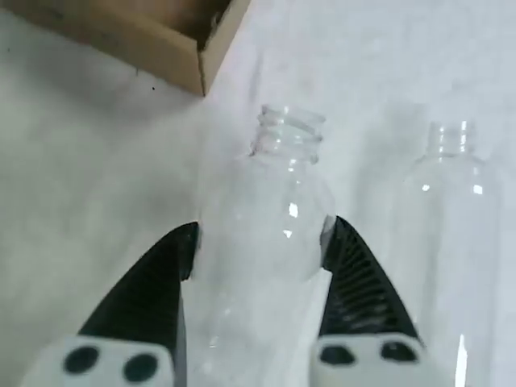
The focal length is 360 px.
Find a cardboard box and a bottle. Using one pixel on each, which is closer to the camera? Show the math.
Cardboard box: at (174, 39), depth ≈ 14.0 cm
Bottle: at (441, 268), depth ≈ 18.3 cm
Comparison: 14.0 < 18.3
Closer to the camera: cardboard box
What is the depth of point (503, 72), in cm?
20.0
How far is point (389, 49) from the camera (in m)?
0.19
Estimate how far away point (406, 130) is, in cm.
18.9
